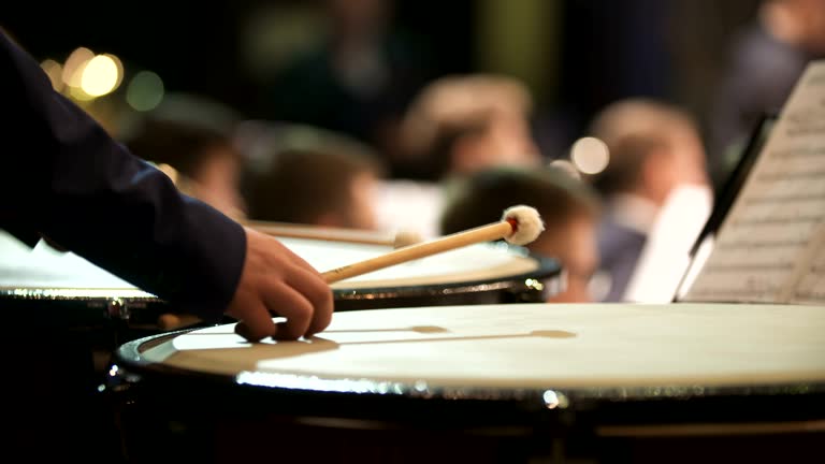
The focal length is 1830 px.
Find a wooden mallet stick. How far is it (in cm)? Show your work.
Location: (506, 228)
Endpoints: (158, 324), (538, 218)
Span in pixels = √((538 − 158)² + (324 − 218)²) = 395 px
Actual span ≈ 34.0 cm
Distance from the camera = focal length × actual span / span in pixels = 1830 × 34.0 / 395 = 157.5 cm
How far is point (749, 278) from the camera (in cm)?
172.6
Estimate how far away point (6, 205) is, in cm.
141.0
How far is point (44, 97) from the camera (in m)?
1.409
